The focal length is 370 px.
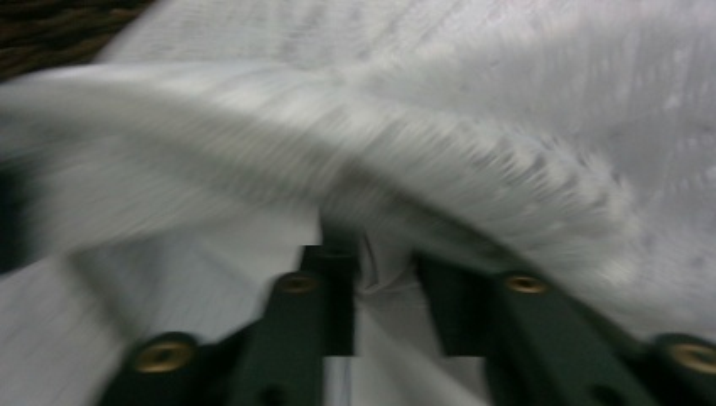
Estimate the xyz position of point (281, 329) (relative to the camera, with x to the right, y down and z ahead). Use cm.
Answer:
(-1.2, 2.0, 5.8)

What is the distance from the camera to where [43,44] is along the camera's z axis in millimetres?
136

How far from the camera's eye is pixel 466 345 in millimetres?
74

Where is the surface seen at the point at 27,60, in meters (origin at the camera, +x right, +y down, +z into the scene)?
(-0.121, -0.052, 0.135)

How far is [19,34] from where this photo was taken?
0.130m

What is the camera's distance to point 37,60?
0.137m

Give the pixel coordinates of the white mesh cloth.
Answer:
[473,159]

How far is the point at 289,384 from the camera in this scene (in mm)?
48

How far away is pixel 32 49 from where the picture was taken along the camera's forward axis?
0.134 m

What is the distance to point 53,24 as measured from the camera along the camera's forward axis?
0.444 feet

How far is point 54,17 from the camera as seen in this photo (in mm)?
135
